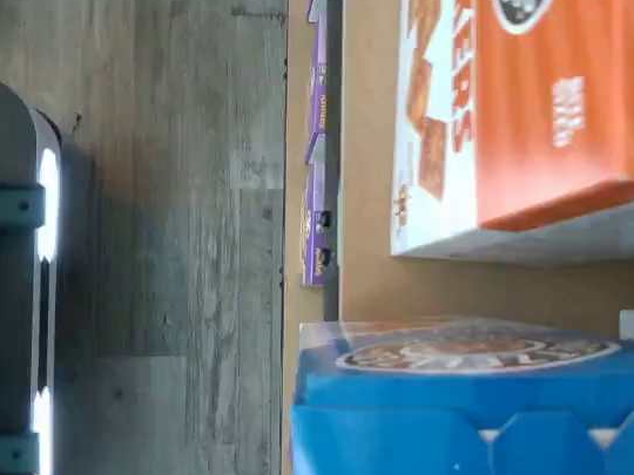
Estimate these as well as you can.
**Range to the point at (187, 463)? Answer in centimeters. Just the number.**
99.7

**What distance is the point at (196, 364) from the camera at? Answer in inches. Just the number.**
39.8

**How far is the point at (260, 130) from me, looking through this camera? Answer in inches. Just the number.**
41.3

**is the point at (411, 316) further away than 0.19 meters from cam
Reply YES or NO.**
YES

